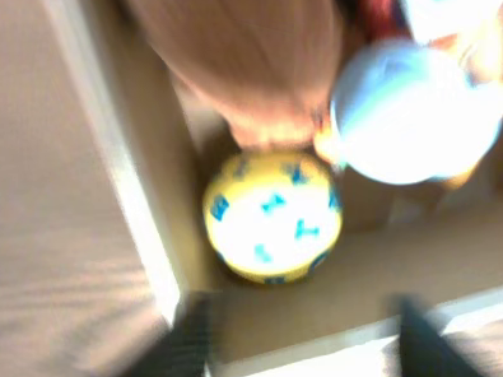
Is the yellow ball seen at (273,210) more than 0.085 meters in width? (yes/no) no
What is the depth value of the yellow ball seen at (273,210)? About 17.7 centimeters.
